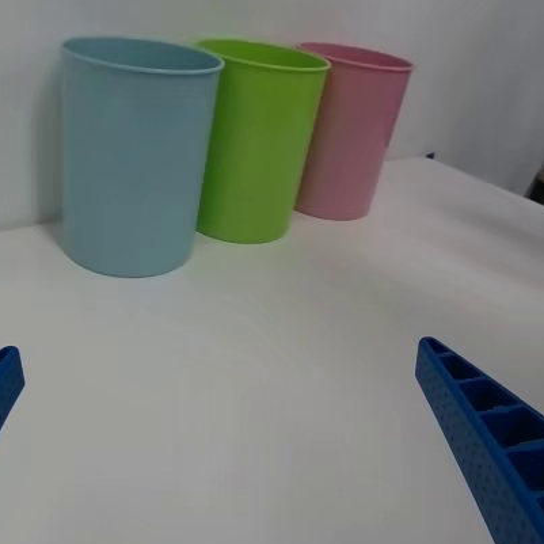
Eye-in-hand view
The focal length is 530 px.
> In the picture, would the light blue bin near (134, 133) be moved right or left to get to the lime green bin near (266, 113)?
right
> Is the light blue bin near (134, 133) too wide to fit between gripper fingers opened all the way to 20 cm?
No
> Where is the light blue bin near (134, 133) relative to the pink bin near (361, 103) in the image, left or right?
left
